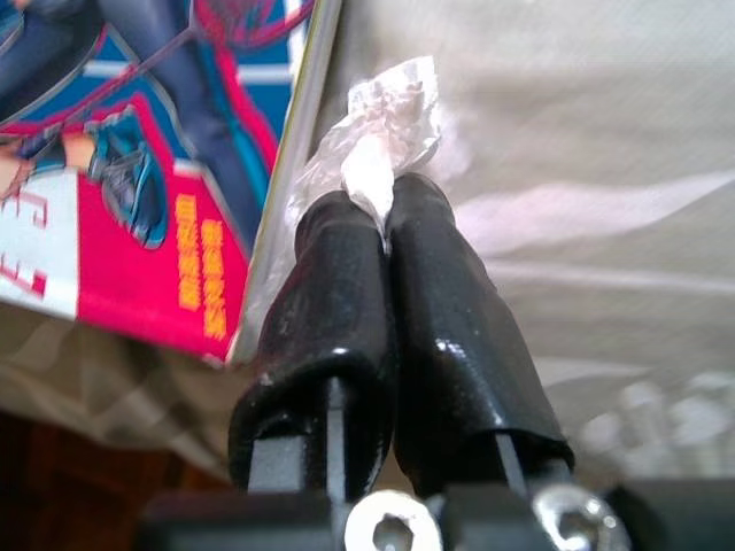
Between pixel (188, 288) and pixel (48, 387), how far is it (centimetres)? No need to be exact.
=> approx 9 centimetres
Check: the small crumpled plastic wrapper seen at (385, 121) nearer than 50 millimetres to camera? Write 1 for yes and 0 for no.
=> 0
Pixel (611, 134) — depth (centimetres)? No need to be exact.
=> Looks like 11 centimetres.
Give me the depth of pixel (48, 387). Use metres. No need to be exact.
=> It's 0.16 metres away.
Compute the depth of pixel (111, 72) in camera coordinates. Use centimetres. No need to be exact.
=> It's 13 centimetres away.
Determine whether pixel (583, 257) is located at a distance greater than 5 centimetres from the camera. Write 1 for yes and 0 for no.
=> 1
